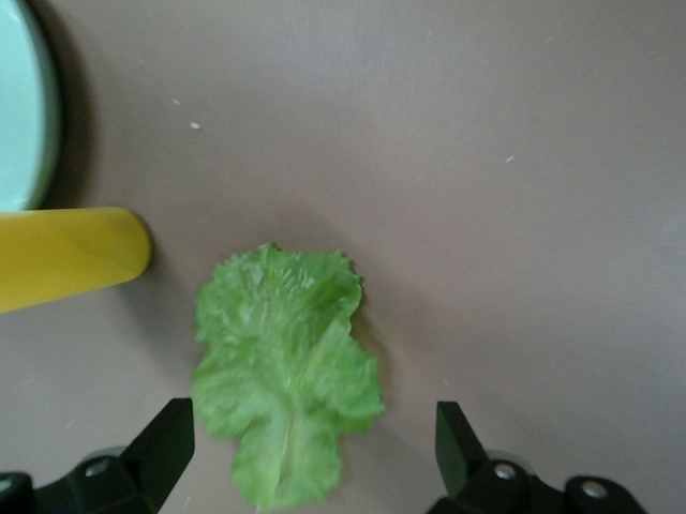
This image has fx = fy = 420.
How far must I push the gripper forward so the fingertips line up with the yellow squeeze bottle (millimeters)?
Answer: 39 mm
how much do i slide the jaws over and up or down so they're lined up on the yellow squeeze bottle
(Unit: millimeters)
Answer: 123 mm left, 59 mm up
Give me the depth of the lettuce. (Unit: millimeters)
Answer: 232 mm
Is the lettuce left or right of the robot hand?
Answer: left
